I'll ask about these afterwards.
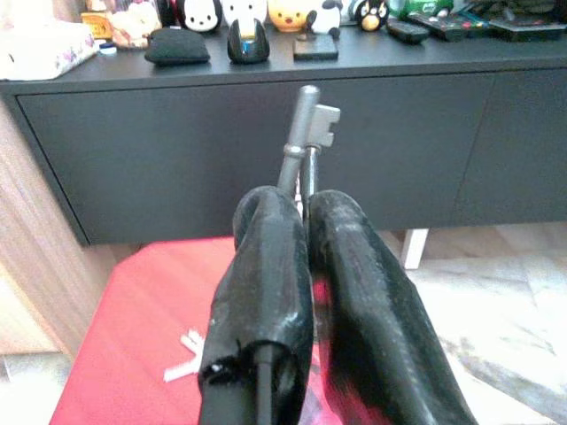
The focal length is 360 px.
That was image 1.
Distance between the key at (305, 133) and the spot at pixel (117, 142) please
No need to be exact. roughly 21 inches
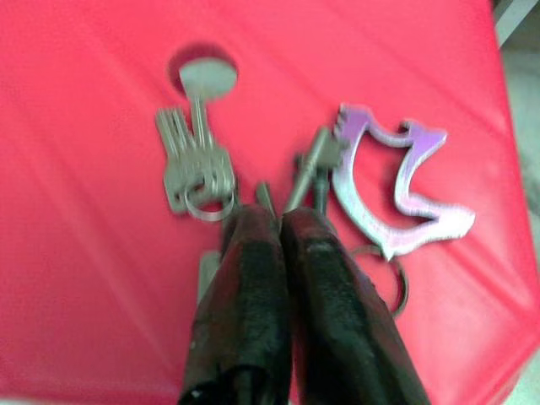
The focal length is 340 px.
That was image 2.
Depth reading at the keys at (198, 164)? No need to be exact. Estimated at 5 inches.
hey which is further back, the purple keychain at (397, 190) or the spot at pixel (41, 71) It would be the spot at pixel (41, 71).
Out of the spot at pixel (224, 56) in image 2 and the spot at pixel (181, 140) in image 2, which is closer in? Pretty sure it's the spot at pixel (181, 140) in image 2.
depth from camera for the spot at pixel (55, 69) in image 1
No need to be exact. Depth: 20 inches.
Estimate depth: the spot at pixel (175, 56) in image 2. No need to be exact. Roughly 6 inches from the viewpoint.
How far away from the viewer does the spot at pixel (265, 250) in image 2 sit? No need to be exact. Approximately 3 inches.
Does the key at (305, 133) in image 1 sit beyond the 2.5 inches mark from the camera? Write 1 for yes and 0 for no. 1
